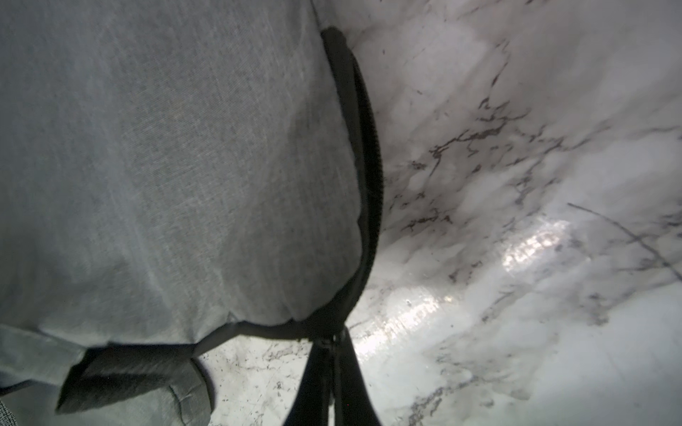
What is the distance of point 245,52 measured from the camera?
93 mm

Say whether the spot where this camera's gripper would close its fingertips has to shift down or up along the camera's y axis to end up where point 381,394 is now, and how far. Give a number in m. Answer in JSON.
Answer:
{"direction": "down", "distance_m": 0.051}

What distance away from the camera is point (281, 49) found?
0.299ft

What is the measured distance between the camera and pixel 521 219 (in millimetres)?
99

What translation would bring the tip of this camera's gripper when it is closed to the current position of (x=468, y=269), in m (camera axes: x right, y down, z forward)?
(0.061, -0.025, 0.016)

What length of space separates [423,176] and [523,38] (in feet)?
0.192

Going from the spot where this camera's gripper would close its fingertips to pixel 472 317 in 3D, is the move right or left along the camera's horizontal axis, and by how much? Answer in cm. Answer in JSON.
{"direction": "right", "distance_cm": 6.5}

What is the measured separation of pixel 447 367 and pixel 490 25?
146 mm

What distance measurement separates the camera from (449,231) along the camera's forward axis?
0.111m

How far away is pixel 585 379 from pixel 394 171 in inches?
4.52

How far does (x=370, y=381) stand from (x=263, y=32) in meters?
0.174

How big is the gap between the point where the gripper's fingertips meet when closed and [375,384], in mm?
70

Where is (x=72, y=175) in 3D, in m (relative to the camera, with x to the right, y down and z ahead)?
(-0.138, -0.017, 0.125)

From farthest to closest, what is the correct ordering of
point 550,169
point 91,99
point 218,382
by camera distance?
point 218,382 → point 91,99 → point 550,169

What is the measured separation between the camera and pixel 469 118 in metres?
0.100

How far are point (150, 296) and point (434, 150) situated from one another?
0.514 ft

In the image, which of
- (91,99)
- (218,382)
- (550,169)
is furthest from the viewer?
(218,382)

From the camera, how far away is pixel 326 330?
3.47 inches

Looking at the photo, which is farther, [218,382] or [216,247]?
[218,382]

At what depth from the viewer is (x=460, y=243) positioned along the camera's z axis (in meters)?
0.110

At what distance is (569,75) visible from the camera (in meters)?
0.086

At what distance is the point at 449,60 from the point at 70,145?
0.613 feet

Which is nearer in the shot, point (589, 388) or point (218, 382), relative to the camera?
point (589, 388)

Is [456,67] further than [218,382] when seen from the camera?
No

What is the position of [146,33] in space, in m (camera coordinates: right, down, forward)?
(-0.080, -0.070, 0.101)

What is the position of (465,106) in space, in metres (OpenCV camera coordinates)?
(0.055, -0.041, 0.100)

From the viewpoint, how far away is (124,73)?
107mm
